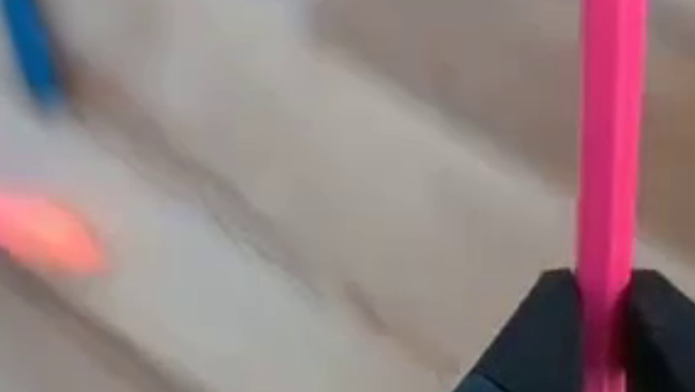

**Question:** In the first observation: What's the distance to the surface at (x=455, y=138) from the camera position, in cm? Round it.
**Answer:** 17 centimetres

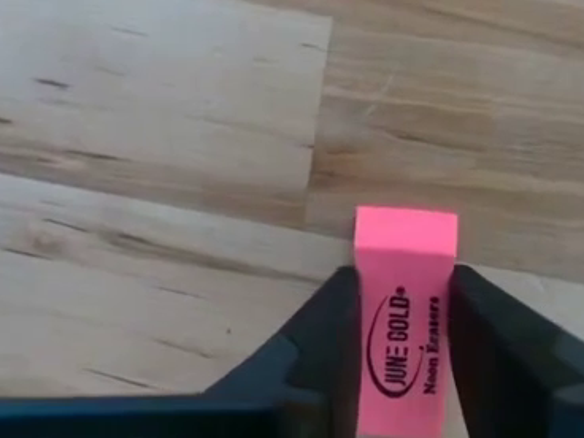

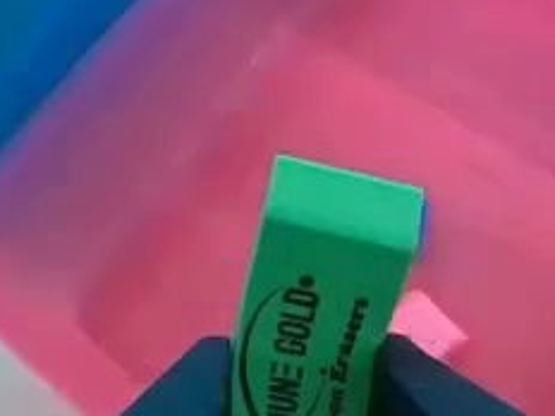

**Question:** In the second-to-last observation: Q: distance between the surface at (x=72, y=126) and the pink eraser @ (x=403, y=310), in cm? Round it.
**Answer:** 7 centimetres

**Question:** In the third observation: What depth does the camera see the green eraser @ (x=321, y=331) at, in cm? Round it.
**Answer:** 9 centimetres

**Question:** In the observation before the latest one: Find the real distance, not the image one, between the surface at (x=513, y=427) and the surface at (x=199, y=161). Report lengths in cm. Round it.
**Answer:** 7 centimetres

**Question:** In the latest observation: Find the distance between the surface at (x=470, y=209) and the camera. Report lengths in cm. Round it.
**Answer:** 27 centimetres

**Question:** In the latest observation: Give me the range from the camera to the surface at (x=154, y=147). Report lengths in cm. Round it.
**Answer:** 30 centimetres

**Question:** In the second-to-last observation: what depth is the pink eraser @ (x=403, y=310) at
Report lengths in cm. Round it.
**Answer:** 10 centimetres

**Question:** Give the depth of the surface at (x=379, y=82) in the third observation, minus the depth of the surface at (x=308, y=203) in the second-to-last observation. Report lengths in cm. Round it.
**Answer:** 20 centimetres

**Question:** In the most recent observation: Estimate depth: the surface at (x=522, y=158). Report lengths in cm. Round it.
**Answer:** 28 centimetres

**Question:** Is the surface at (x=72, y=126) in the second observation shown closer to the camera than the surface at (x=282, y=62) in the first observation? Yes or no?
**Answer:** yes

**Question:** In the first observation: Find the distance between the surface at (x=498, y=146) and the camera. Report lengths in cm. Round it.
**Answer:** 16 centimetres

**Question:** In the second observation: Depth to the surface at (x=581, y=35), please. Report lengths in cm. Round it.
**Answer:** 8 centimetres

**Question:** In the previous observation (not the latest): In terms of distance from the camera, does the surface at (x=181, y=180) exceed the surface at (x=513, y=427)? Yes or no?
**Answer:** yes

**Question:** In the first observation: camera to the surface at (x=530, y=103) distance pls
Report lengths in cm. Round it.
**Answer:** 16 centimetres

